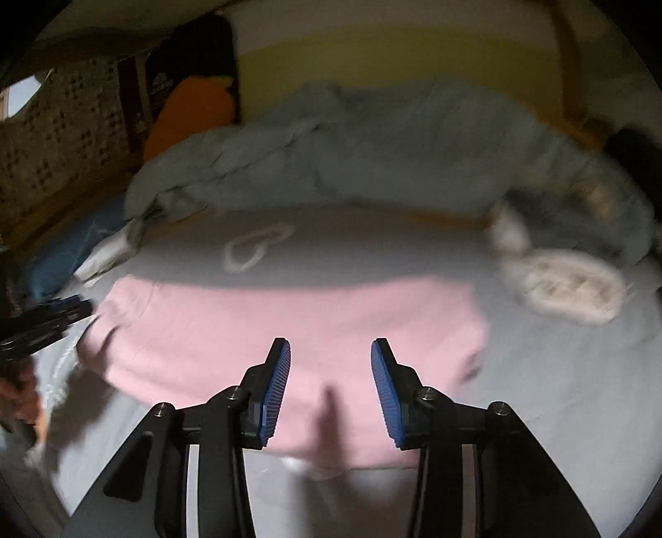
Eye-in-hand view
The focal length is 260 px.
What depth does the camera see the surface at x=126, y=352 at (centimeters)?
22.3 centimeters.

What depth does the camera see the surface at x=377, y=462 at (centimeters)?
12.9 centimeters.

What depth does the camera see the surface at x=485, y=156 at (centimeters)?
40.7 centimeters.

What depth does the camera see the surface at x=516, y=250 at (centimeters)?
22.4 centimeters.

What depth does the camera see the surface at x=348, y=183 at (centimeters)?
45.5 centimeters.

